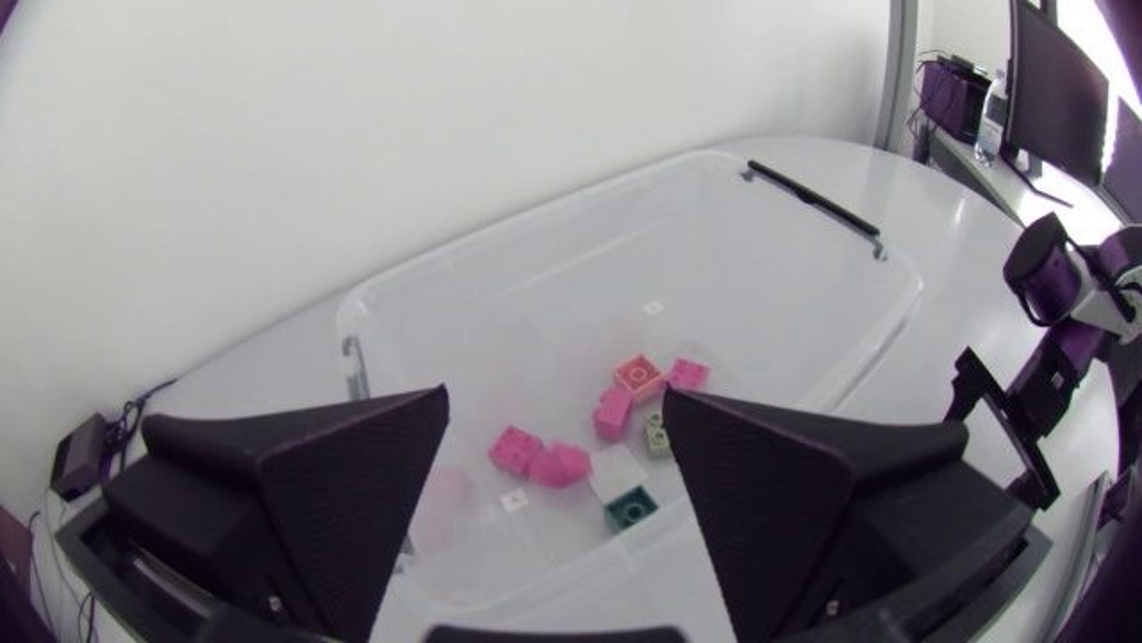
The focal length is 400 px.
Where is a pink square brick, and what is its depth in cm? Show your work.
Position in the image: (636, 374)
Endpoints: (623, 362), (654, 394)
Apparent size = √((654 - 623)² + (394 - 362)²) = 45 px
Physical size ≈ 3.8 cm
Distance = focal length · physical size / apparent size = 400 · 3.8 / 45 = 33.8 cm
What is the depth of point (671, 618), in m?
0.194
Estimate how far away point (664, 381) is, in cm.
32.1
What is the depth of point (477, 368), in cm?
26.9
